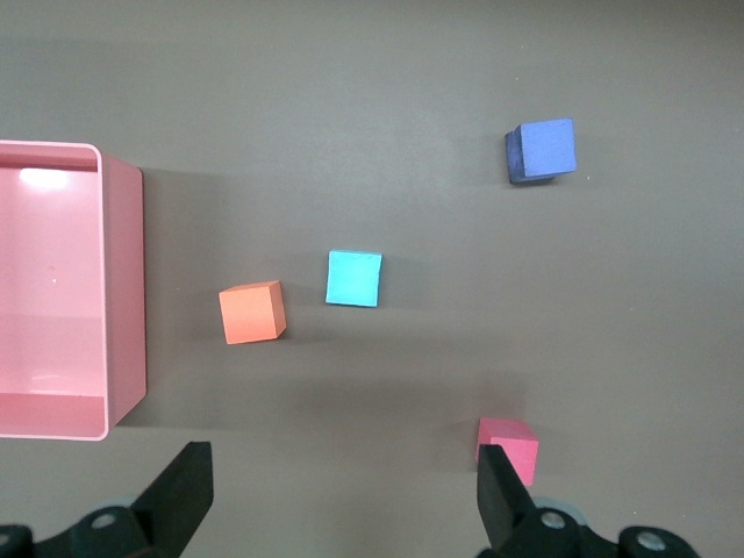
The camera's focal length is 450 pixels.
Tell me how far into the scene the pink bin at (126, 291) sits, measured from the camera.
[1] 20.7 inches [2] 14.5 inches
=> [1]
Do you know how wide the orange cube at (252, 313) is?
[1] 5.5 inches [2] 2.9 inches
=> [2]
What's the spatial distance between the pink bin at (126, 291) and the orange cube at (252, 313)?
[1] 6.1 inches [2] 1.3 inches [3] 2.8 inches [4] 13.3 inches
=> [1]
